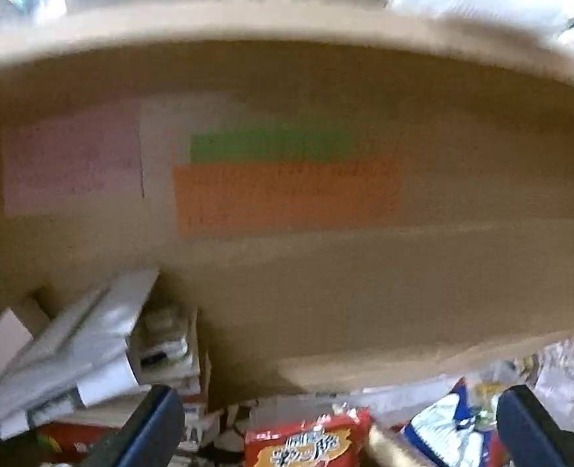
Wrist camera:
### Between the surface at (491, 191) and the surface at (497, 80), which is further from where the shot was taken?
the surface at (491, 191)

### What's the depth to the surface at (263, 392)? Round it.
41 cm

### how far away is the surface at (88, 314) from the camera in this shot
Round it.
28 cm

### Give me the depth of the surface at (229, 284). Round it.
38 cm

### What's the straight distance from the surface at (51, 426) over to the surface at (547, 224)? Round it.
56 cm

